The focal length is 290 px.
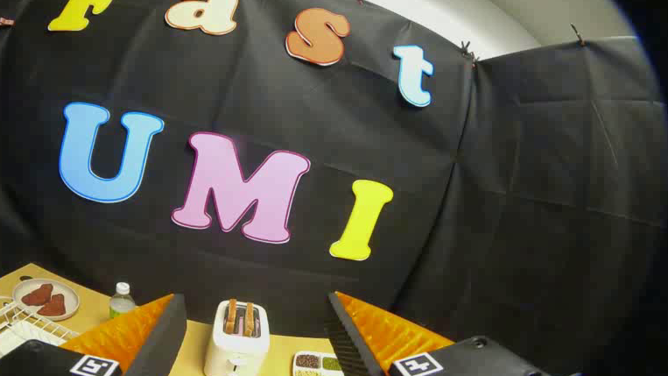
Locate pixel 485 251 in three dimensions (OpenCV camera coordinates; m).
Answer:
(0.555, 0.253, 0.899)

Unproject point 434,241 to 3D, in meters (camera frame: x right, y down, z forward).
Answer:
(0.399, 0.232, 1.053)

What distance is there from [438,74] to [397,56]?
20.7cm

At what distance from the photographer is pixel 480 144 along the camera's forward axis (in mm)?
1026

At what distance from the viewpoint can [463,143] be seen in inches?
42.64

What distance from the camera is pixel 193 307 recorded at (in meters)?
0.742

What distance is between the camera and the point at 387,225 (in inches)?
38.43

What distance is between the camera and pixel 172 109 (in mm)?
660

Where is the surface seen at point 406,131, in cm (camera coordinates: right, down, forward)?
(26.1, -21.8, 96.8)

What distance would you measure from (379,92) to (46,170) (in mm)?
1096

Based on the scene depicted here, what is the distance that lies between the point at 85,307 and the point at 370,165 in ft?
3.217

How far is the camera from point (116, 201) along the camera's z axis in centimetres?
62.0

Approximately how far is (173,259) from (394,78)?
0.982 m

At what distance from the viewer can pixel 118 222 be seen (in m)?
0.629

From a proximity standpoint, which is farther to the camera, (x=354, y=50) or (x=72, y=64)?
(x=354, y=50)

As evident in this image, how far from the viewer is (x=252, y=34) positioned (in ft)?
2.371

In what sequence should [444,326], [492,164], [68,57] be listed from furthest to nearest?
1. [492,164]
2. [444,326]
3. [68,57]

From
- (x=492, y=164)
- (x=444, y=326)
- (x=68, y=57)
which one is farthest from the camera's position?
(x=492, y=164)

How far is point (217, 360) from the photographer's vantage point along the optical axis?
0.438 m

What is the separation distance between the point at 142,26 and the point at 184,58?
0.659ft

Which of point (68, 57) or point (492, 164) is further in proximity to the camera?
point (492, 164)

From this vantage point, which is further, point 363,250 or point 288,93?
point 363,250

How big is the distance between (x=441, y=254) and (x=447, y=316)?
0.272 metres
